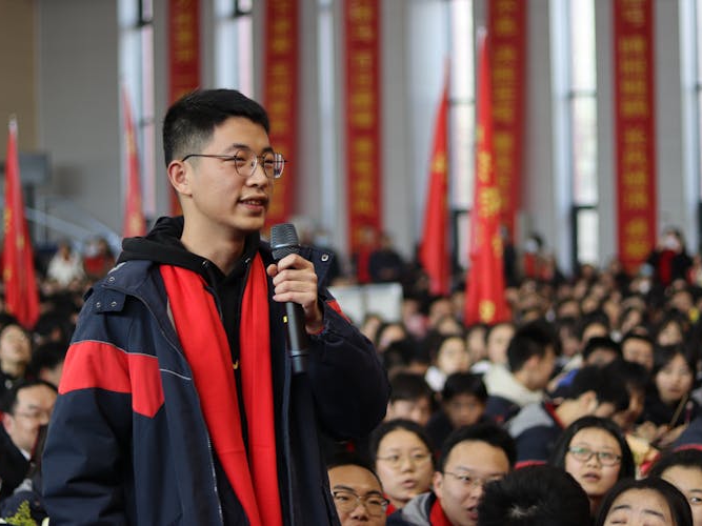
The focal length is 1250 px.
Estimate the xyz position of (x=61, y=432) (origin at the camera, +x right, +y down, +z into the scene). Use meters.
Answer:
(-0.41, 0.24, 1.75)

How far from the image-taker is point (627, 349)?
6.13 m

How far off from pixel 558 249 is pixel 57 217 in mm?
8722

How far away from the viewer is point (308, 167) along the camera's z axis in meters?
17.0

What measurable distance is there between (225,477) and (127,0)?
18.9 metres

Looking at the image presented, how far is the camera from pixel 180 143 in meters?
1.91

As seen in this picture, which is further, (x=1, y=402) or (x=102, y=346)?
(x=1, y=402)

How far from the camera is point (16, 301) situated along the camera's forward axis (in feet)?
31.0

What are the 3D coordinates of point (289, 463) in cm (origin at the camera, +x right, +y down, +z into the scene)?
(-9, 29, 183)

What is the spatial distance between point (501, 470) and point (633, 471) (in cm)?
40

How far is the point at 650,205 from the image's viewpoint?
1405 cm

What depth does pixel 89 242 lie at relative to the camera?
15.8 meters

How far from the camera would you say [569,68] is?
15204 mm

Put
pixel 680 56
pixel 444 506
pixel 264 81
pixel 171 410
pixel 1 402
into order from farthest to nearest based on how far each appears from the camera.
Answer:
1. pixel 264 81
2. pixel 680 56
3. pixel 1 402
4. pixel 444 506
5. pixel 171 410

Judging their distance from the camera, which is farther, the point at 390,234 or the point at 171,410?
the point at 390,234

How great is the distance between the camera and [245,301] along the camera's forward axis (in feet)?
6.18

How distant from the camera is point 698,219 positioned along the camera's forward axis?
46.4 ft

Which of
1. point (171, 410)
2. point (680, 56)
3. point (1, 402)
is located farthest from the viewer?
point (680, 56)

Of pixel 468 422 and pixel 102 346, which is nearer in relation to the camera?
pixel 102 346

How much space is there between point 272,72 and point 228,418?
15403 mm

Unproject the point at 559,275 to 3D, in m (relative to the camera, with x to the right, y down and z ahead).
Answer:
(2.22, 0.13, 13.33)

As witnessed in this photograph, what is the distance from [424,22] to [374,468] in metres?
13.0

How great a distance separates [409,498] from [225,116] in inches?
86.1
